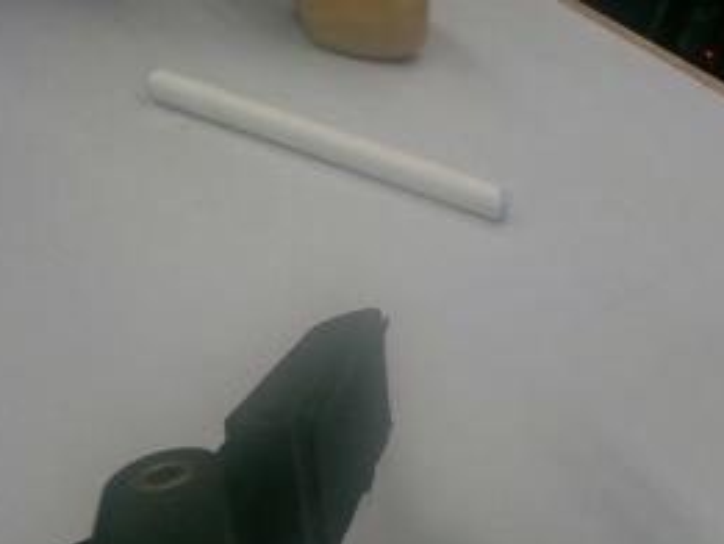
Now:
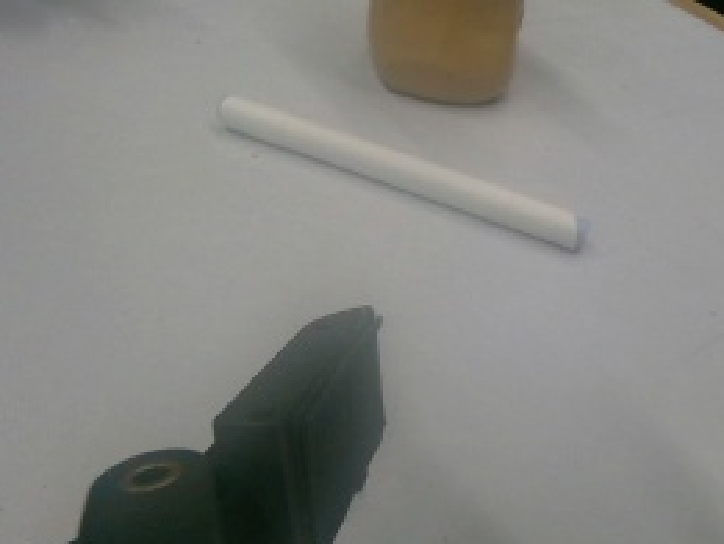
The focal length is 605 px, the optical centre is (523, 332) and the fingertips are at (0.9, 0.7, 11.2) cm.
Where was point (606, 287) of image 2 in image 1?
[528, 253]
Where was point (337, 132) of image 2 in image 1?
[269, 106]
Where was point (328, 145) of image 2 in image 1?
[261, 119]
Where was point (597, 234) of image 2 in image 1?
[517, 206]
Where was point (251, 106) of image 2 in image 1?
[179, 80]
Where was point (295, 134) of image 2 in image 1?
[227, 107]
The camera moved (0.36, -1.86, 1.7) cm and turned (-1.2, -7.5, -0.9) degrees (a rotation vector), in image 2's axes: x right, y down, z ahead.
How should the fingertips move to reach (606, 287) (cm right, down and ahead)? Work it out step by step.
Match in image 1: (528, 253)
Lens distortion: small
Without the rotation = (528, 253) rotated by (1.2, 7.5, 0.9) degrees = (609, 240)
Parallax in y = 240 − 287 = -47 px
Pixels from centre = 240 − 332 = -92 px
Depth = (focal length × move down − pixels from centre × move ahead) / parallax = (605 × (-1.86) − (-92) × 1.7) / (-47) = (-1125.3 − (-156.4)) / (-47) = -968.9 / (-47) = 20.6 cm
Right of the camera = (x − centre x) × depth / focal length = (606 − 523) × 20.6 / 605 = 2.8 cm
Down from the camera = (y − centre y) × depth / focal length = (287 − 332) × 20.6 / 605 = -1.5 cm
From the fingertips = (right, down, depth) − fingertips = (2.8, -1.5, 20.6) − (0.9, 0.7, 11.2) = (1.9, -2.2, 9.4) cm
Between the fingers? no
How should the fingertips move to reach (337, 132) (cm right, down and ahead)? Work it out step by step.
Match in image 1: (269, 106)
Lens distortion: small
Without the rotation = (269, 106) rotated by (1.2, 7.5, 0.9) degrees = (360, 99)
Parallax in y = 99 − 132 = -33 px
Pixels from centre = 99 − 332 = -233 px
Depth = (focal length × move down − pixels from centre × move ahead) / parallax = (605 × (-1.86) − (-233) × 1.7) / (-33) = (-1125.3 − (-396.1)) / (-33) = -729.2 / (-33) = 22.1 cm
Right of the camera = (x − centre x) × depth / focal length = (337 − 523) × 22.1 / 605 = -6.8 cm
Down from the camera = (y − centre y) × depth / focal length = (132 − 332) × 22.1 / 605 = -7.3 cm
From the fingertips = (right, down, depth) − fingertips = (-6.8, -7.3, 22.1) − (0.9, 0.7, 11.2) = (-7.7, -8.0, 10.9) cm
Between the fingers? no
